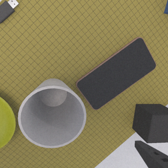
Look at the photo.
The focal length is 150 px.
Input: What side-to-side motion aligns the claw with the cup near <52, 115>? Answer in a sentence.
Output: Laterally, the cup near <52, 115> lies away from the gripper tips by 2.4 centimeters left.
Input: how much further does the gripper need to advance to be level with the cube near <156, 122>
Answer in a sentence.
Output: Depth-wise, along the approach, the cube near <156, 122> lies in front of the fingers by 15.0 centimeters.
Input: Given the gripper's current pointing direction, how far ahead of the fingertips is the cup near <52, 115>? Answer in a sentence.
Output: Along the tool axis, the cup near <52, 115> sits beyond the tool tip by 15.0 centimeters.
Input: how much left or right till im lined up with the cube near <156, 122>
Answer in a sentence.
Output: The lateral offset of the cube near <156, 122> from the gripper fingertips is 15.8 centimeters right.
